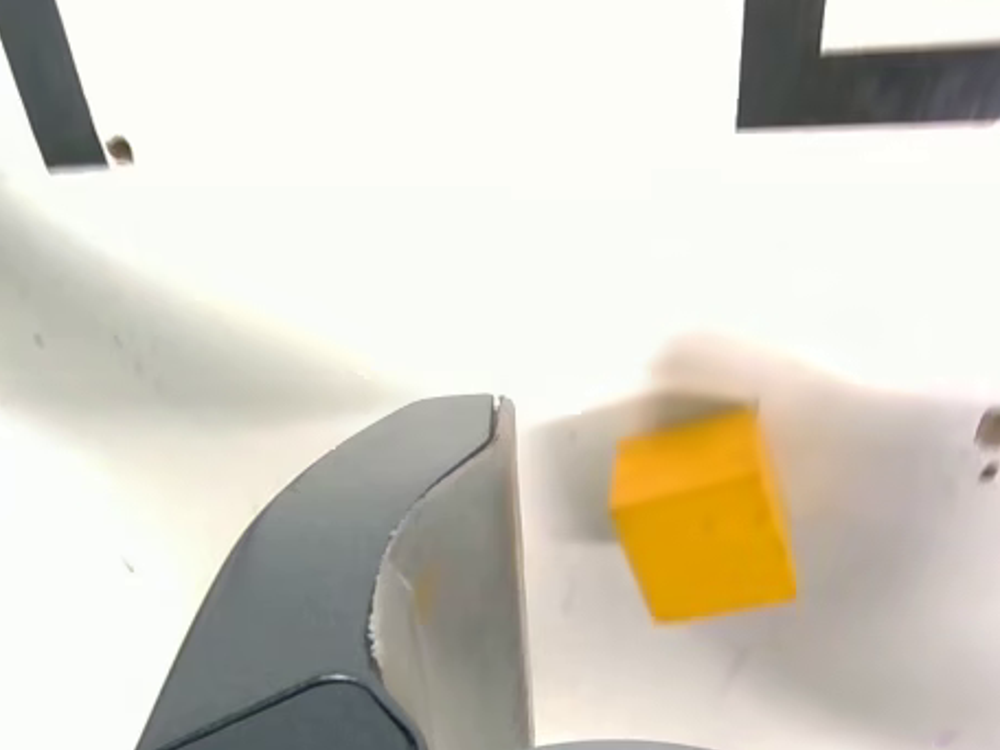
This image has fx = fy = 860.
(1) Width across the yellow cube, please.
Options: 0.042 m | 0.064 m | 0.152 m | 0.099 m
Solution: 0.042 m
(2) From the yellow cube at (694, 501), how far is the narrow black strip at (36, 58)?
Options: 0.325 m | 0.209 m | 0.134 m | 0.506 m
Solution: 0.209 m
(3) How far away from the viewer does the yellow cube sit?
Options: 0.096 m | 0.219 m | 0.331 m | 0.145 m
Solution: 0.219 m
